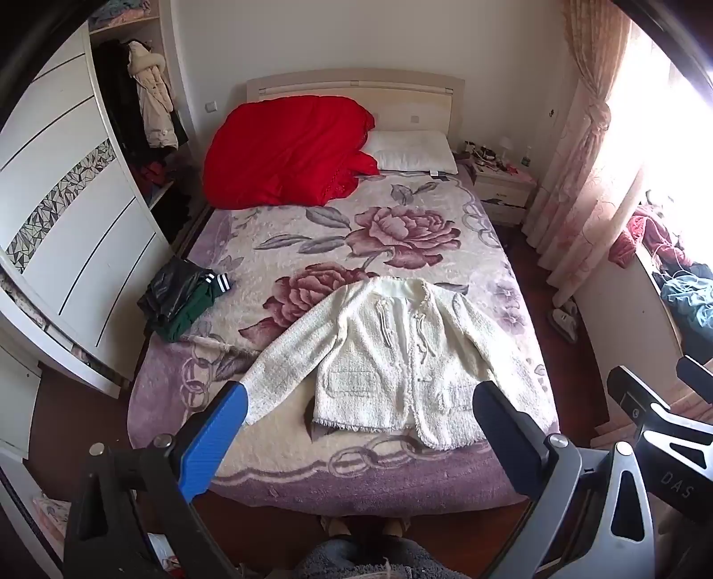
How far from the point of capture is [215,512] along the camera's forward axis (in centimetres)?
76.6

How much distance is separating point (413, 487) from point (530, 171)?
6.774 feet

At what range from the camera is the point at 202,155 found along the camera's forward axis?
1773 millimetres

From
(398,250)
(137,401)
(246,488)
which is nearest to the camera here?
(246,488)

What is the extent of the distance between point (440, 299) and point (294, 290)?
19.09 inches

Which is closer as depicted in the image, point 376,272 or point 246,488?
point 246,488

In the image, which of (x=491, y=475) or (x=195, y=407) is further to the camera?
(x=195, y=407)

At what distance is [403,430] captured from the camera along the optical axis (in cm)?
63.6

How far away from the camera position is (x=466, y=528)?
784 mm

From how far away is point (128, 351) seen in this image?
3.701 ft

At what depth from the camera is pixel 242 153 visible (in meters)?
1.144

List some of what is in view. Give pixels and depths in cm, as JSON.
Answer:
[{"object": "bed", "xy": [285, 236], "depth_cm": 107.6}, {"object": "cream tweed jacket", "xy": [392, 356], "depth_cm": 75.4}, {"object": "red quilt", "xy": [290, 152], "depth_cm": 112.7}]

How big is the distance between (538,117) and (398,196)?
1.371 m

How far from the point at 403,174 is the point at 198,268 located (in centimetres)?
112.3

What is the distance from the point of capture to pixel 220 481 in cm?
54.2

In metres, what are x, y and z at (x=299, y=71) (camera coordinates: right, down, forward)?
(-0.364, -1.447, 1.214)

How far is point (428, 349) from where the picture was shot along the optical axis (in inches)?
30.50

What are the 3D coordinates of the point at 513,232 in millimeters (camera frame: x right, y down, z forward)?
(1169, -544, 1778)
